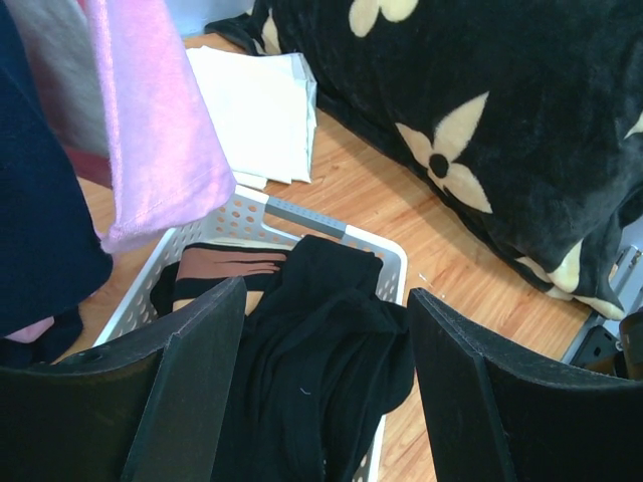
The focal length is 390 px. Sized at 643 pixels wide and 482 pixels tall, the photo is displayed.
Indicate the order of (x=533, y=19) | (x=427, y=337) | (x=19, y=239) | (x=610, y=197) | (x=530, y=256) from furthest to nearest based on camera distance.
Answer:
(x=530, y=256)
(x=610, y=197)
(x=533, y=19)
(x=19, y=239)
(x=427, y=337)

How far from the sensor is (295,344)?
259 millimetres

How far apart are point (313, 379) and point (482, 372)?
0.19m

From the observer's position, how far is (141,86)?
0.469ft

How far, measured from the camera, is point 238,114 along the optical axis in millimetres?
530

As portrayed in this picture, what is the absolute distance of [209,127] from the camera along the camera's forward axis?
188mm

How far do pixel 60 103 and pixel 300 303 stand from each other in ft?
0.64

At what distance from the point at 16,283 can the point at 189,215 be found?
71 mm

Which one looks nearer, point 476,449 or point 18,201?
point 476,449

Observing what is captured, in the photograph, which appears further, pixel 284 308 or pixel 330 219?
pixel 330 219

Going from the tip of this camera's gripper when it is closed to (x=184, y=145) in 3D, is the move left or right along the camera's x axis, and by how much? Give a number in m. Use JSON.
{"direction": "left", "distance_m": 0.062}

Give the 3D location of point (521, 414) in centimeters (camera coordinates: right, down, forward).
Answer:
(3.1, 2.7, 6.2)

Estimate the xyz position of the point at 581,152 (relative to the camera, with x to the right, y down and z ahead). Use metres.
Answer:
(0.255, -0.093, 0.390)

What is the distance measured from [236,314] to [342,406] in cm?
15.0

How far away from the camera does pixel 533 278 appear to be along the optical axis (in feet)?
1.66

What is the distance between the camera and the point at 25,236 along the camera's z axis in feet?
0.46

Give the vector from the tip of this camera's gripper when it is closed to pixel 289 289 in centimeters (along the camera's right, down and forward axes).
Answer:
(-2.8, 1.5, 14.6)

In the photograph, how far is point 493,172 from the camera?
44.3 cm

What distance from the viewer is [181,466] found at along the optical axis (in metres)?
0.09

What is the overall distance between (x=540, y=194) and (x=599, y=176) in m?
0.06

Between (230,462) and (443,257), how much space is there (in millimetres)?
370

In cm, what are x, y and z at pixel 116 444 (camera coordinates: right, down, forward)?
(-3.5, 3.3, 6.4)

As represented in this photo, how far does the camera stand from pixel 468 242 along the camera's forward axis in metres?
0.53

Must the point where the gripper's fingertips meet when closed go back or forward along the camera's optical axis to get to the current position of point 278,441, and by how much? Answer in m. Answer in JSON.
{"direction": "forward", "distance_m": 0.080}

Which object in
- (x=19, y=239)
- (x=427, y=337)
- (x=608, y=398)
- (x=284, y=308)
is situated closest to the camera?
(x=608, y=398)

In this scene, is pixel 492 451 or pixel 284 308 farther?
pixel 284 308

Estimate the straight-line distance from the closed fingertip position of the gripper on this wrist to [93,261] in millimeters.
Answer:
110
